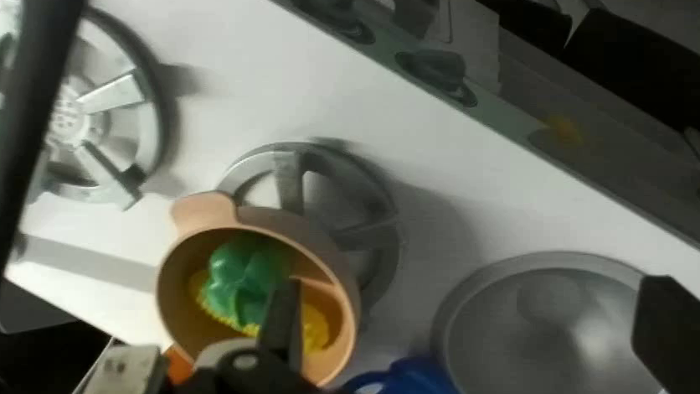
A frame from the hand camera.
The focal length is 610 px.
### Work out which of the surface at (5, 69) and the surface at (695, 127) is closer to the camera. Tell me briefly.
The closer one is the surface at (5, 69).

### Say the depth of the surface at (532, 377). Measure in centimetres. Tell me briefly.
The depth is 42.9 cm.

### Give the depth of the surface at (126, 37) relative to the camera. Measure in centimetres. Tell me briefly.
About 36.9 cm.

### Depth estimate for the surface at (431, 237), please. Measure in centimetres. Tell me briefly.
About 38.3 cm.

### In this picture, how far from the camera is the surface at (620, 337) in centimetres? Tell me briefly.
Depth: 40.5 cm.

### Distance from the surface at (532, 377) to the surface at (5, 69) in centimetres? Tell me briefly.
My estimate is 40.4 cm.

